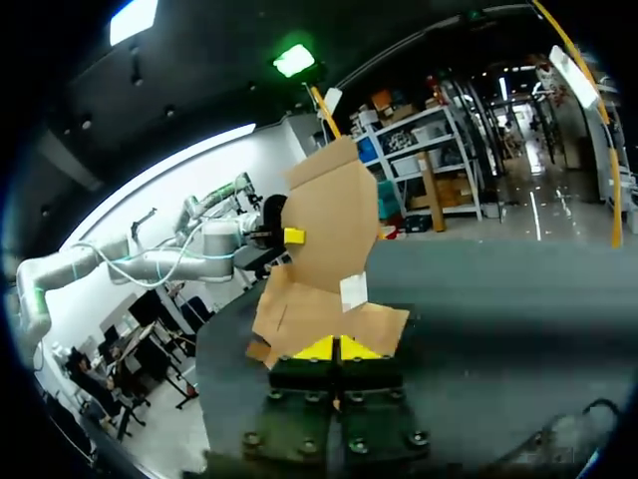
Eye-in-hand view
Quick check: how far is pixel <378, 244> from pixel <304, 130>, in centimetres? 363.7 cm
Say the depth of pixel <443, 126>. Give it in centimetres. 202.4 cm
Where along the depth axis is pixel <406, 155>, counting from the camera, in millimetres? 2454 mm
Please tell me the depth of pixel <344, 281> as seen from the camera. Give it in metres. 0.287 m
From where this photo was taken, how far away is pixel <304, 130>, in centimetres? 338.8 cm
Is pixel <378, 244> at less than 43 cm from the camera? No
